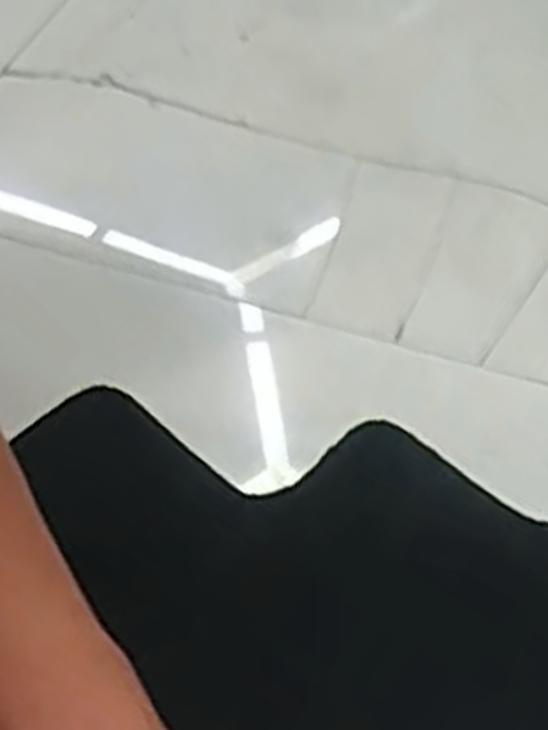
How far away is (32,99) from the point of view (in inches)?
34.88

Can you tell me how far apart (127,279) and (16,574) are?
15.47 inches

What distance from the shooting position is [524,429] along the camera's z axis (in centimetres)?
65.6

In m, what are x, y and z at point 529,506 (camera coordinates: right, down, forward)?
(0.136, 0.075, 0.616)

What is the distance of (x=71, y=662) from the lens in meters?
0.357

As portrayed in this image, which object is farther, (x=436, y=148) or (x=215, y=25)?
(x=215, y=25)

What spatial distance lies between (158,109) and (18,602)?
575 mm

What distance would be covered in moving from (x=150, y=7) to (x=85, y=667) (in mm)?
719

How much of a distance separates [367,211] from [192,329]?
0.164 m

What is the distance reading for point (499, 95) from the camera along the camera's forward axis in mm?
892

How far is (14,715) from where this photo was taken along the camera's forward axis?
1.147ft

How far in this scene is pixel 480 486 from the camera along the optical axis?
0.627 m

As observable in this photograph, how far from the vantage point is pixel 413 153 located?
837 mm

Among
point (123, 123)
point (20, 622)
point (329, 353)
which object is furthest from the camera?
point (123, 123)

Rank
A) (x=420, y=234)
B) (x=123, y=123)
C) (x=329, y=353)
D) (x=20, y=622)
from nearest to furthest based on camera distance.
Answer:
(x=20, y=622) < (x=329, y=353) < (x=420, y=234) < (x=123, y=123)

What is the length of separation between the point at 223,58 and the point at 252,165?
0.441 ft

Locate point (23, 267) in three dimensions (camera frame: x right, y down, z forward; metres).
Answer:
(-0.154, -0.060, 0.712)

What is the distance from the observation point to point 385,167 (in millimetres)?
817

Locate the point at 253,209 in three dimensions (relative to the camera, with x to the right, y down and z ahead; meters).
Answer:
(-0.014, -0.109, 0.814)

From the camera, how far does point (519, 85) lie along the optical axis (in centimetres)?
89.8

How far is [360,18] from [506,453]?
0.454 metres

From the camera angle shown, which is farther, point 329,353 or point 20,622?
point 329,353

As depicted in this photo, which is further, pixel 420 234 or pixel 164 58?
pixel 164 58
